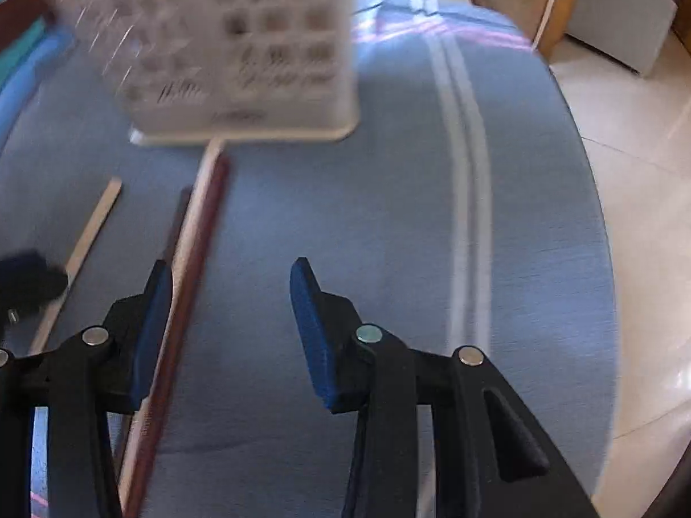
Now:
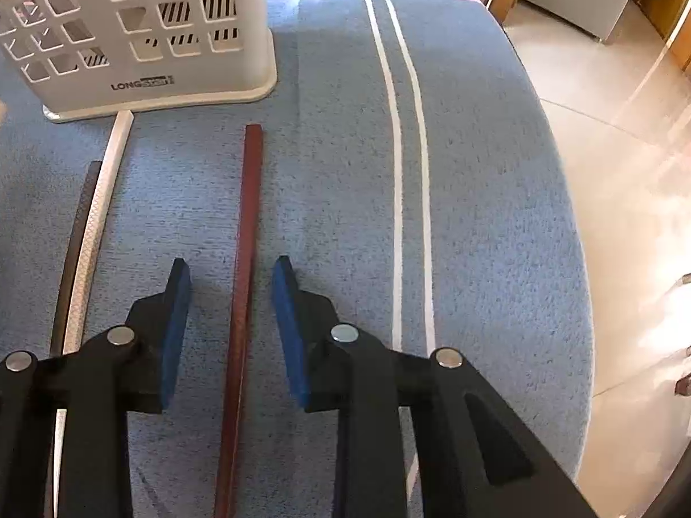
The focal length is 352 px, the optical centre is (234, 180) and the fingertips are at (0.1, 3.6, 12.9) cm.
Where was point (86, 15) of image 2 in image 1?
[190, 47]
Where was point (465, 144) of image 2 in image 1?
[519, 190]
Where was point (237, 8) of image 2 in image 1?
[333, 56]
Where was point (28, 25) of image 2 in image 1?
[129, 50]
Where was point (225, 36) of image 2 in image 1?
[318, 79]
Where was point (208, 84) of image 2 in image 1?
[297, 122]
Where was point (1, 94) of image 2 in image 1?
[86, 111]
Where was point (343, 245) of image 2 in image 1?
[411, 276]
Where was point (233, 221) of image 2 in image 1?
[316, 252]
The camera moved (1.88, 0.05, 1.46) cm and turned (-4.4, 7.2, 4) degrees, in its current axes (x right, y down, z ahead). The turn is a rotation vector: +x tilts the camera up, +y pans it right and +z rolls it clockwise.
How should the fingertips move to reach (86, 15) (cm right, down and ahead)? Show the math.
In image 1: (190, 47)
Lens distortion: too large to triangulate
Depth by eye ≈ 12.1 cm
Right of the camera ≈ -6.0 cm
Down from the camera ≈ -6.7 cm
Offset = (right, down, depth) − fingertips = (-6.0, -6.7, 12.1) − (0.1, 3.6, 12.9) = (-6.1, -10.3, -0.8) cm
If I closed now, would that point be between the fingertips? no
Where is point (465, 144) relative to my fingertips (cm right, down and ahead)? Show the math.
In image 1: (519, 190)
Lens distortion: too large to triangulate
Depth by eye ≈ 13.2 cm
Right of the camera ≈ 10.3 cm
Down from the camera ≈ -1.6 cm
Offset = (right, down, depth) − fingertips = (10.3, -1.6, 13.2) − (0.1, 3.6, 12.9) = (10.2, -5.2, 0.3) cm
If I closed now, would that point be between the fingertips? no
